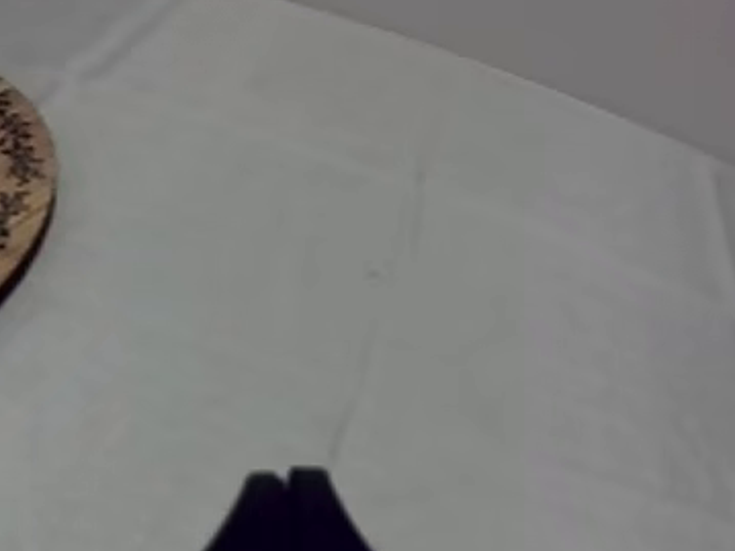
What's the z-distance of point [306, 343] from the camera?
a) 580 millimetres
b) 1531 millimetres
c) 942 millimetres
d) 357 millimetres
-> d)
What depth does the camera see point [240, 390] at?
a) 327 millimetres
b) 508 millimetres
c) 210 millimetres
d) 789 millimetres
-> a)
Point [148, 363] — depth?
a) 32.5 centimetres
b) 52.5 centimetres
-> a)
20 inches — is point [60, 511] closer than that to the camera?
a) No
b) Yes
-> b)
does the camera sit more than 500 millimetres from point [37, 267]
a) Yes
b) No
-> b)
